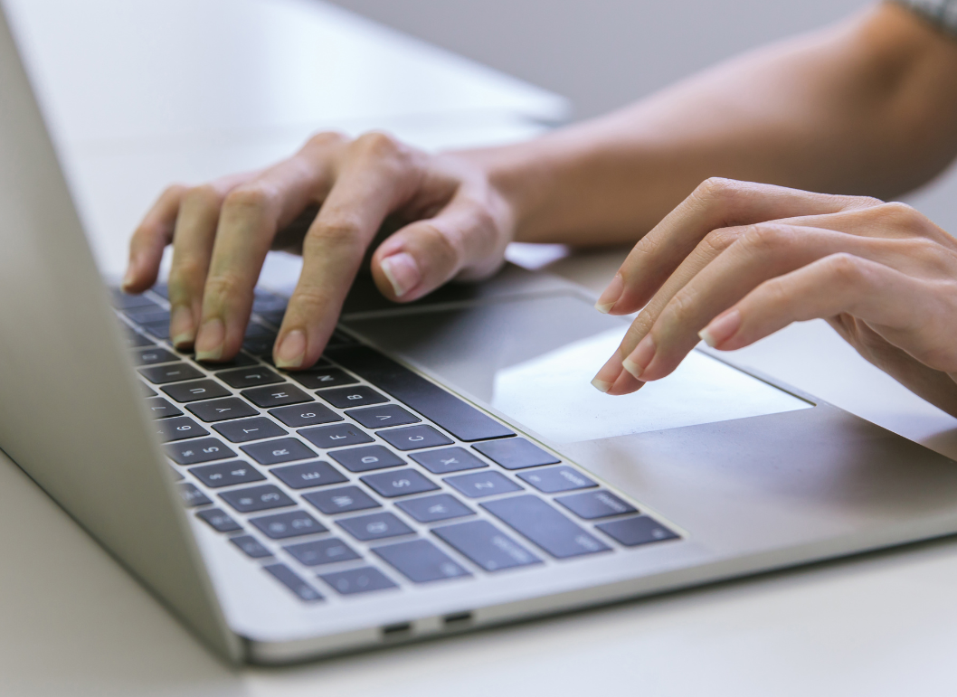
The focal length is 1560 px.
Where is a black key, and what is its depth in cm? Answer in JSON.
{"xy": [421, 394], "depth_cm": 53.2}
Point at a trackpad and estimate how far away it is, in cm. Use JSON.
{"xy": [563, 368], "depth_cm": 56.8}
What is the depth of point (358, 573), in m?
0.411
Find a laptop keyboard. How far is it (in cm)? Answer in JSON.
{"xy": [362, 466], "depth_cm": 46.9}
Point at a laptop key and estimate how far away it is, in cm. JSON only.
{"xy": [544, 526], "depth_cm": 43.6}
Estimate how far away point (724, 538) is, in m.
0.438
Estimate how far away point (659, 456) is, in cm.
48.7
